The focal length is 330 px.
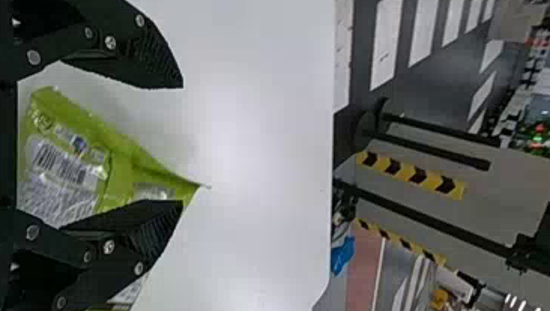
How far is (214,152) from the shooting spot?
15.18 inches

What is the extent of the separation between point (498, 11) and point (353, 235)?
4.754 metres

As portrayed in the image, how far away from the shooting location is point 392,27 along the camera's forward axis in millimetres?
2363

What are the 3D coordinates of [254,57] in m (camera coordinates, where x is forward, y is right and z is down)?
(0.386, -0.024, -0.117)

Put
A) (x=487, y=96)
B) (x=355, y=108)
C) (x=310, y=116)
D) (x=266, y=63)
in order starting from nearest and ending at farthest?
(x=266, y=63) < (x=310, y=116) < (x=355, y=108) < (x=487, y=96)

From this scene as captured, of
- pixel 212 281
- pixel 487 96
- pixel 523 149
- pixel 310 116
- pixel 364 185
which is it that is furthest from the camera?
pixel 523 149

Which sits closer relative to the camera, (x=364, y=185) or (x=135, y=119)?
(x=135, y=119)

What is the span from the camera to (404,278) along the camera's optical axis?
554.6 centimetres

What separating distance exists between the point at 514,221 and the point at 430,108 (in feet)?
6.842

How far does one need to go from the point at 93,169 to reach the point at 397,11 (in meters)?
2.548

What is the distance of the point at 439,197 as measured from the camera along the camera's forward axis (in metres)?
2.267

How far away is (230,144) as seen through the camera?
40.2 centimetres

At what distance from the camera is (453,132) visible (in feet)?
7.802

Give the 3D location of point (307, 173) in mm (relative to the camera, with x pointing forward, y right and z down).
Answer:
(557, 56, 30)

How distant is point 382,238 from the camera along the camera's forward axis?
2.973m

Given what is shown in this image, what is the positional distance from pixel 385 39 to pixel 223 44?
2.284 metres

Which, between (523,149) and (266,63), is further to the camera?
(523,149)

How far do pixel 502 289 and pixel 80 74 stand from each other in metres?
2.702

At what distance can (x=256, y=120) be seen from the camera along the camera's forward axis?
0.422 meters

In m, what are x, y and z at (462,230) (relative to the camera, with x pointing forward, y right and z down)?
(1.390, 0.817, 0.329)

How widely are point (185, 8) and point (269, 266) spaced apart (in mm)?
426

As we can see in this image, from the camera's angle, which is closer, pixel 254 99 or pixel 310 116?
pixel 254 99

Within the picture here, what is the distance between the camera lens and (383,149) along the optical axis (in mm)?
2546
